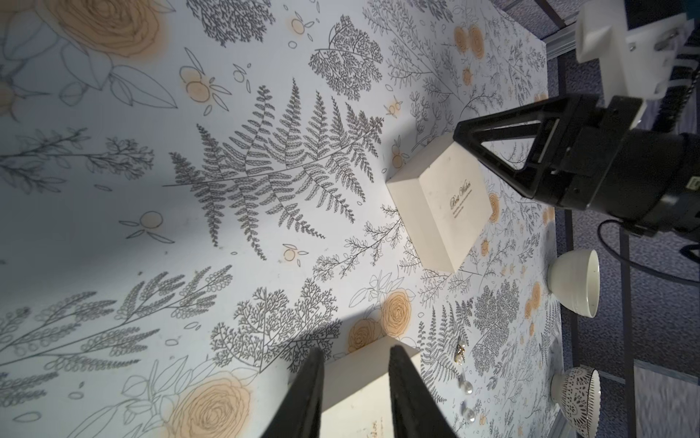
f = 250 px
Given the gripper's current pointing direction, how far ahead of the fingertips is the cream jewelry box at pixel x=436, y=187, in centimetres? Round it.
Roughly 13 cm
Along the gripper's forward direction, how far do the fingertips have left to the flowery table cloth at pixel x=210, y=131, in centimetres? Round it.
Roughly 8 cm
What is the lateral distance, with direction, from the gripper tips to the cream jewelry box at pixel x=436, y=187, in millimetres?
Right 71 mm
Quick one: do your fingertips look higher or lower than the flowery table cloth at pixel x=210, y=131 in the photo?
Lower
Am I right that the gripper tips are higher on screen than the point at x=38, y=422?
Yes
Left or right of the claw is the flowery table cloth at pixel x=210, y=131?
Left
